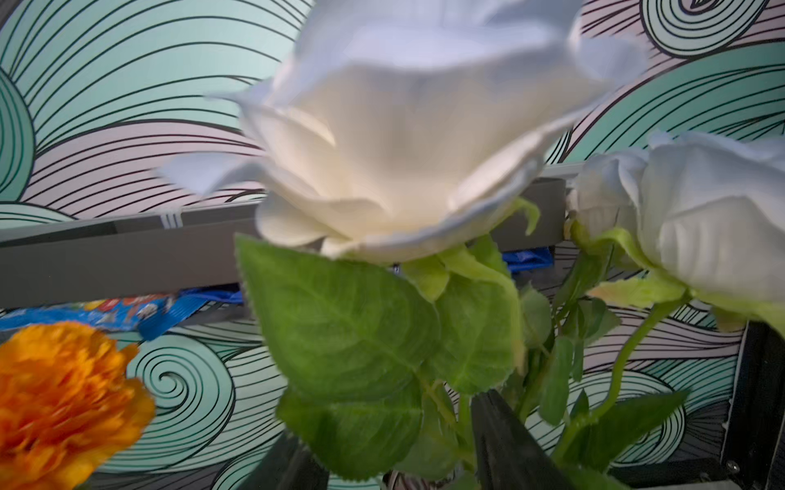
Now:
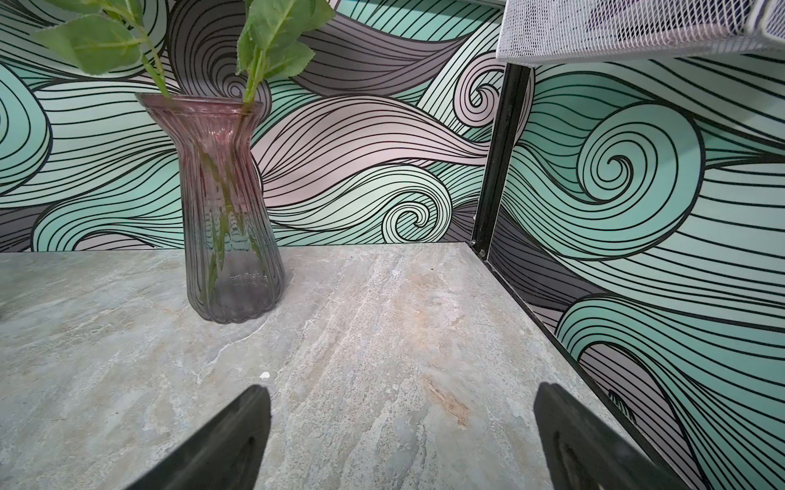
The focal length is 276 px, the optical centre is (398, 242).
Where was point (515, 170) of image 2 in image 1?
out of view
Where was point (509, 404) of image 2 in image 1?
out of view
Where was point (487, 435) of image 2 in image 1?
out of view
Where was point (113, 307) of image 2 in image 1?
out of view
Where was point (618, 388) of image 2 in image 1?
out of view
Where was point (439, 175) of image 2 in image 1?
[663, 376]
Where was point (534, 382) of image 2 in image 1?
out of view
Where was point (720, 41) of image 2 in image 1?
out of view
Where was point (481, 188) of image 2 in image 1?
[732, 384]
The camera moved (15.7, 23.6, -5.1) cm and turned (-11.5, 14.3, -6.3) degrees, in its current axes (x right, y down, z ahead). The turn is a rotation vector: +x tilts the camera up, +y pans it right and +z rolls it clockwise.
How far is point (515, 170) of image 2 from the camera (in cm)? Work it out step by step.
Same point in image 1: out of view, so can't triangulate
Estimated depth ≈ 48.5 cm
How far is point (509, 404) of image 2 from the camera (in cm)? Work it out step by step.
Same point in image 1: out of view, so can't triangulate
Estimated depth ≈ 25.7 cm
